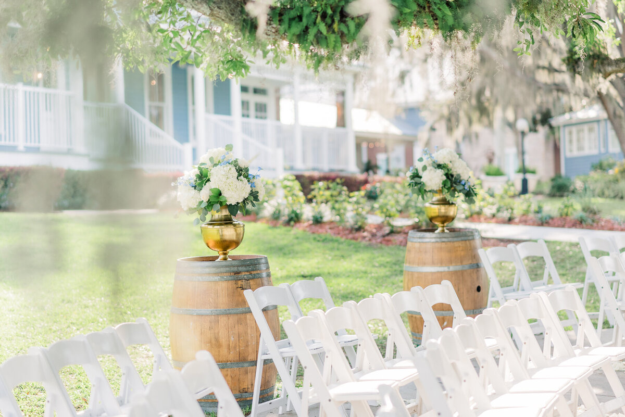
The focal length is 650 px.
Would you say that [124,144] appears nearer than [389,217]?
Yes

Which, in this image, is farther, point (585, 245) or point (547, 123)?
point (547, 123)

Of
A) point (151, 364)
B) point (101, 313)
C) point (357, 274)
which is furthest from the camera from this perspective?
point (357, 274)

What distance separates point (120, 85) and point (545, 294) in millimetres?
3009

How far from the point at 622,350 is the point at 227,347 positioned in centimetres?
245

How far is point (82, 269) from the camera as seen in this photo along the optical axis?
2.46m

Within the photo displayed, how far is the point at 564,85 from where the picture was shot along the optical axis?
1175 centimetres

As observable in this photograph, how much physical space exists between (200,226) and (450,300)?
1820mm

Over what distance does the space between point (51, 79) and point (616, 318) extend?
3914 millimetres

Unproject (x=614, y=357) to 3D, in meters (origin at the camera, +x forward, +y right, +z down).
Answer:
(3.91, 1.81, 0.89)

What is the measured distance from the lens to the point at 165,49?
469 centimetres

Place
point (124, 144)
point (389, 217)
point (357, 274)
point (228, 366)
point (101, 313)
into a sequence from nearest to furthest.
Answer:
point (124, 144), point (228, 366), point (101, 313), point (357, 274), point (389, 217)

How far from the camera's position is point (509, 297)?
5859mm

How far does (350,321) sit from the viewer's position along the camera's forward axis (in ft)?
11.8

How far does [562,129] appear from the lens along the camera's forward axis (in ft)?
93.7

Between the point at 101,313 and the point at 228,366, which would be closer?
the point at 228,366

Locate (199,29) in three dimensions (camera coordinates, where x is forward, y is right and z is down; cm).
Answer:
(503, -87, -138)

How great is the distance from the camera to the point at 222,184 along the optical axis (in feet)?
14.3

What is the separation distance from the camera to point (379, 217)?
1428 centimetres

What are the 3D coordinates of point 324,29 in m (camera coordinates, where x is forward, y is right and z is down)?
(3.68, 0.07, -1.01)

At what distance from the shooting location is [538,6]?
3850 mm

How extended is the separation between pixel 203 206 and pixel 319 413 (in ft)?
5.40

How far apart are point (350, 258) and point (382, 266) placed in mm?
659
